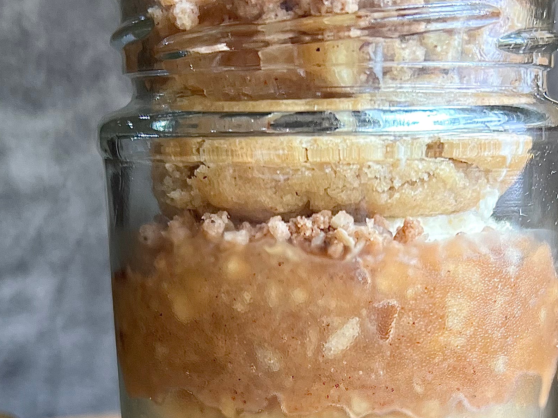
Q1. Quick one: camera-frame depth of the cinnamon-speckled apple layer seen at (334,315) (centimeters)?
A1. The distance between the lens and the cinnamon-speckled apple layer seen at (334,315) is 24.7 cm.

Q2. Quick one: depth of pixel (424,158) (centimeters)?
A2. The distance between the lens and pixel (424,158) is 24.5 cm.

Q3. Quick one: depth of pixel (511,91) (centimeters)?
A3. The distance between the lens and pixel (511,91) is 25.9 cm.

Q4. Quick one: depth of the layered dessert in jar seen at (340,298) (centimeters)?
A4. The distance between the lens and the layered dessert in jar seen at (340,298) is 24.6 cm.

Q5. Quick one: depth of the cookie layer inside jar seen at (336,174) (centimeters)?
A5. The distance between the lens and the cookie layer inside jar seen at (336,174) is 24.2 cm.

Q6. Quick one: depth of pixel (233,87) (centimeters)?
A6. The distance between the lens and pixel (233,87) is 24.7 cm.

